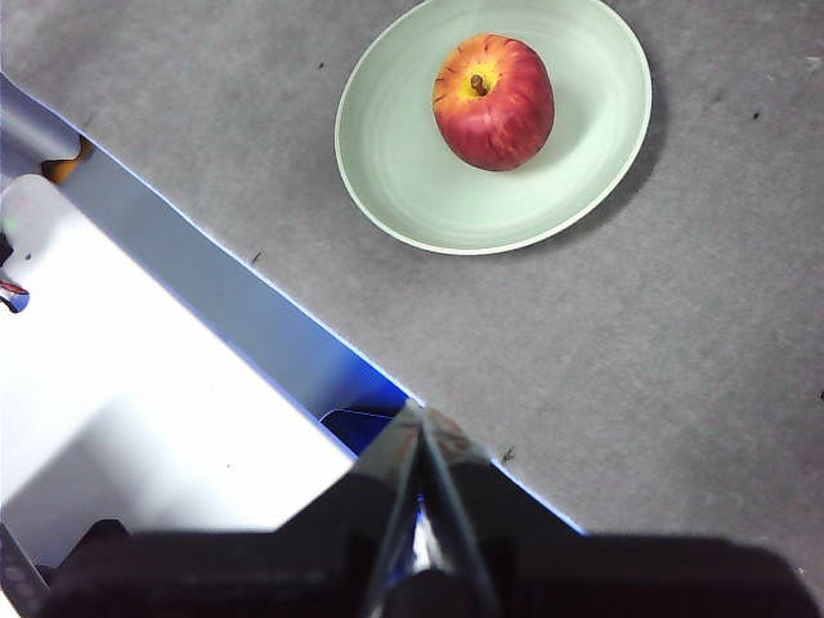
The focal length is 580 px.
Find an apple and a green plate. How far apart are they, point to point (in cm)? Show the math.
Apple: pixel (495, 101), depth ~ 32.3 cm
Green plate: pixel (413, 166), depth ~ 39.8 cm
Offset across the image ~ 5.0 cm
Depth offset = 39.8 - 32.3 = 7.5 cm
Distance = sqrt(offset across the image**2 + depth offset**2) = sqrt(5.0**2 + 7.5**2) = 9.0 cm
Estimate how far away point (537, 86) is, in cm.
32.5
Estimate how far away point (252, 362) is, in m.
0.39
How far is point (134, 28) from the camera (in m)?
0.51
